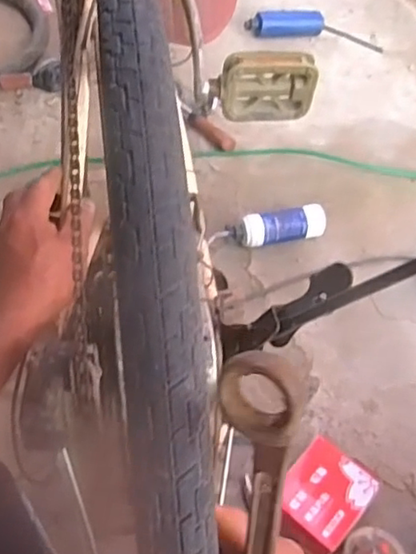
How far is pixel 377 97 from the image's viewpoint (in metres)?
1.570

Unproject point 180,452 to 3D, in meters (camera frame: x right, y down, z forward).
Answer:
(-0.010, 0.063, 0.214)

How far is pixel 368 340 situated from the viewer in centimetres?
105.8

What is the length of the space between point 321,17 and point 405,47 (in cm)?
24.0

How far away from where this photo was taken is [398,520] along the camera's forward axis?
0.893m

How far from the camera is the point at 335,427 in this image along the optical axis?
962 mm

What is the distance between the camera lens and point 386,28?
171.7cm

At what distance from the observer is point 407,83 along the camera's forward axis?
1.576 metres

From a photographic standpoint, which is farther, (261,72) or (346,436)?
(346,436)

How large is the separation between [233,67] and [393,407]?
64.4cm

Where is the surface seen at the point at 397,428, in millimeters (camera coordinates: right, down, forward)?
(303, 244, 967)

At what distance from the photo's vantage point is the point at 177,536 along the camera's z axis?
21.4 centimetres

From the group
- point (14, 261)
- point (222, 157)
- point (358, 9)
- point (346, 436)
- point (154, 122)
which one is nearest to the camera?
point (154, 122)

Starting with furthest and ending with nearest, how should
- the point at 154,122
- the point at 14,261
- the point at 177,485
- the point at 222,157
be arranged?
1. the point at 222,157
2. the point at 14,261
3. the point at 154,122
4. the point at 177,485

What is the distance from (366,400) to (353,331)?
12.1 centimetres

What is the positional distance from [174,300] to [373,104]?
4.861 ft

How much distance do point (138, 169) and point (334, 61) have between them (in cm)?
155.3

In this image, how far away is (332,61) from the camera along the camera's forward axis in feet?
5.394

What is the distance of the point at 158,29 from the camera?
0.270 m

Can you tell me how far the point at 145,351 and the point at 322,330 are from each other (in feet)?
2.839

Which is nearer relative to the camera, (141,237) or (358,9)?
(141,237)

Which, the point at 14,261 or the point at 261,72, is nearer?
the point at 14,261

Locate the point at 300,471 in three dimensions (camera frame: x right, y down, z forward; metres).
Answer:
(0.129, 0.273, 0.840)
